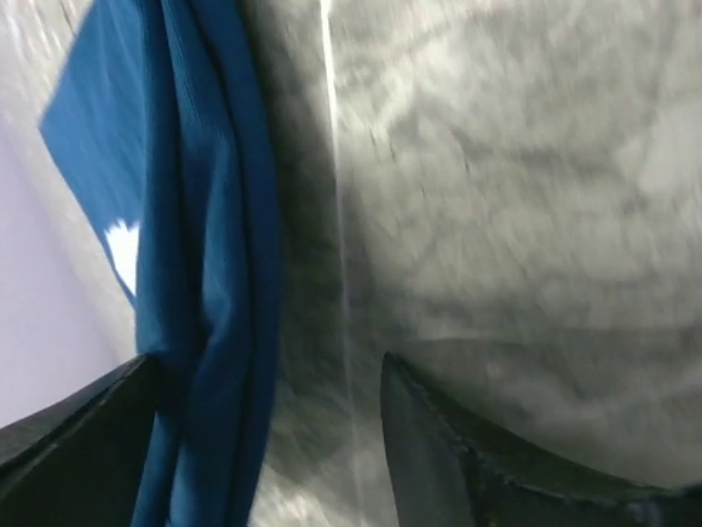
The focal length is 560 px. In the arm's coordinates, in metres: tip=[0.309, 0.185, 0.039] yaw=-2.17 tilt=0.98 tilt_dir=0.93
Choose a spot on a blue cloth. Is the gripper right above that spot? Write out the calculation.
Blue cloth: at (156, 136)
Going straight down, the gripper lands at: (266, 370)
Error right in the image ≈ -0.037 m
Error up in the image ≈ 0.052 m
Image right, in the arm's axes = (cos(yaw), sin(yaw)) = (cos(-2.17), sin(-2.17)) = (-0.564, -0.826)
Image up, in the arm's axes = (-sin(yaw), cos(yaw)) = (0.826, -0.564)
Move = error right × image right + error up × image up = -0.037 × (-0.564, -0.826) + 0.052 × (0.826, -0.564) = (0.064, 0.001) m
Target = tip + move = (0.309, 0.185) + (0.064, 0.001) = (0.373, 0.186) m
Length of the move = √(0.064² + 0.001²) = 0.064 m
Lined up (within 0.02 m)? 0.064 ≥ 0.02, so no
